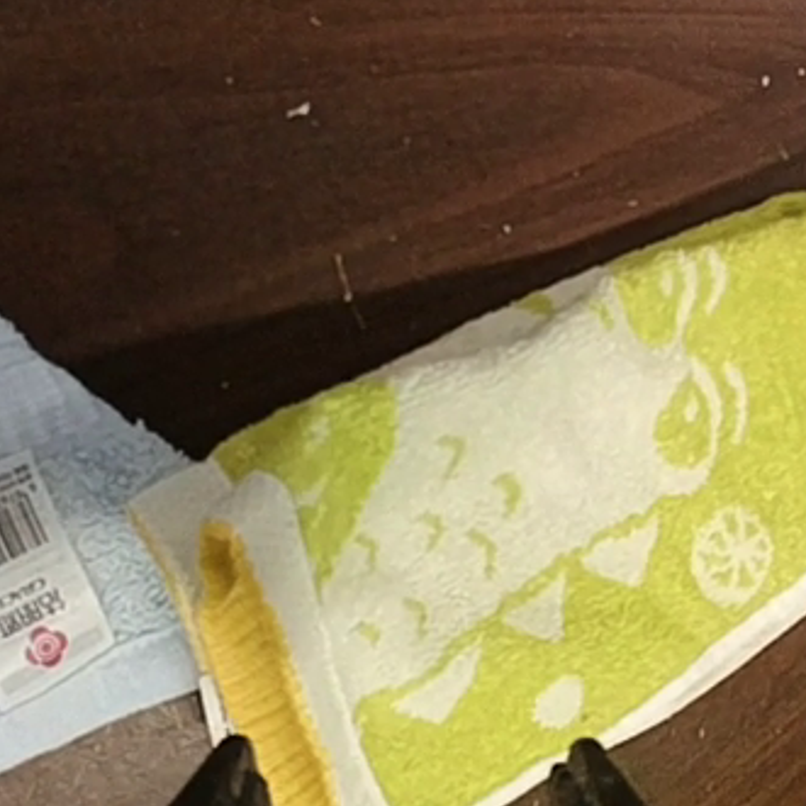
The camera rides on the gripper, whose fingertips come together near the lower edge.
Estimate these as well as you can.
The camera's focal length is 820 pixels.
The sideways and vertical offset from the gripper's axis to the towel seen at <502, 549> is 2 cm right and 3 cm down.
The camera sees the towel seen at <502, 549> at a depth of 18 cm.
